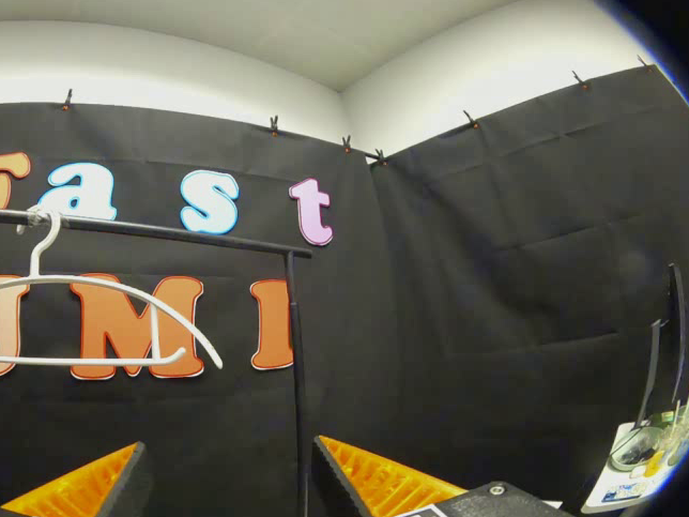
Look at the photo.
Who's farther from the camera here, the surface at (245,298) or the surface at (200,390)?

In this photo, of the surface at (245,298) and the surface at (200,390), the more distant one is the surface at (245,298).

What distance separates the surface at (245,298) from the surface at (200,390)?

The surface at (200,390) lies at a distance from the surface at (245,298) of about 363 mm.

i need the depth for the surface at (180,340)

Measured from the camera, the surface at (180,340) is 880 mm away.

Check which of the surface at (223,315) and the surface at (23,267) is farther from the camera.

Comparing how far the surface at (223,315) and the surface at (23,267) are from the camera, the farther is the surface at (223,315).

